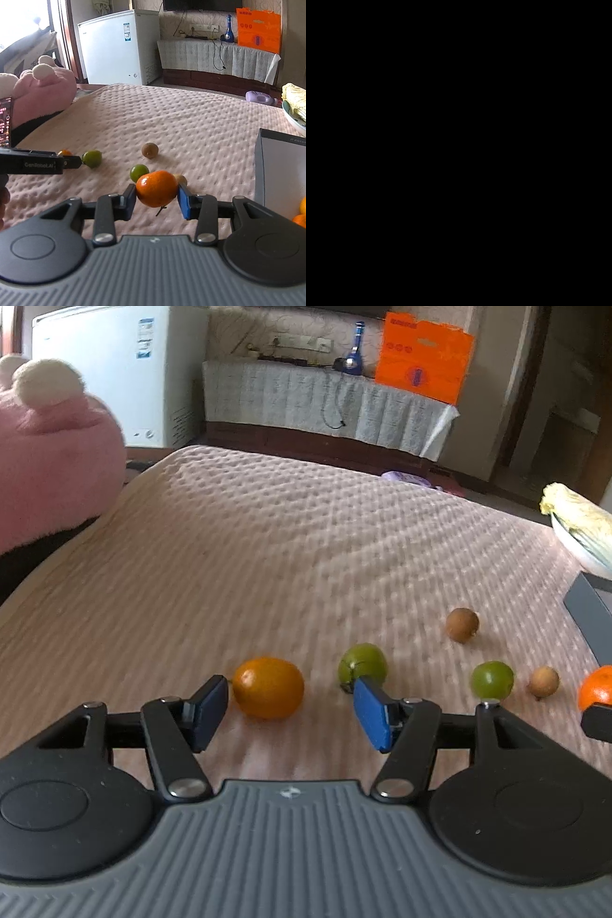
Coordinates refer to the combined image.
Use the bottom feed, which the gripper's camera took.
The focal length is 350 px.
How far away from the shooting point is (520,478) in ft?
8.234

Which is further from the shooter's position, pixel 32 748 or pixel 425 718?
pixel 425 718

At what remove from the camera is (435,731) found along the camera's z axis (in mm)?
86

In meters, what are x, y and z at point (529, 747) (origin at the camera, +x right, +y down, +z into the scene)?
(0.056, 0.034, 0.071)

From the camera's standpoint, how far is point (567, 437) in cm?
218.2

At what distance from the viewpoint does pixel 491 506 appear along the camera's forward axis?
73.03 inches

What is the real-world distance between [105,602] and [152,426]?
1.526m

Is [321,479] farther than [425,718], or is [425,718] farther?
[321,479]

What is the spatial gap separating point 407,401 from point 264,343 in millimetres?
906

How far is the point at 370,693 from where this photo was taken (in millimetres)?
127

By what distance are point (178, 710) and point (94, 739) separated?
0.036 meters

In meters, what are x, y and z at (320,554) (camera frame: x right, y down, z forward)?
(0.012, -0.047, 0.286)

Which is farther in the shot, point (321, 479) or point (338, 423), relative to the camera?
point (338, 423)

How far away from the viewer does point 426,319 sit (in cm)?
133.6

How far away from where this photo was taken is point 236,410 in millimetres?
1483

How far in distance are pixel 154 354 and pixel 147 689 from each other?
5.166 feet

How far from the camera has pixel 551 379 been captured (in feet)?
7.006
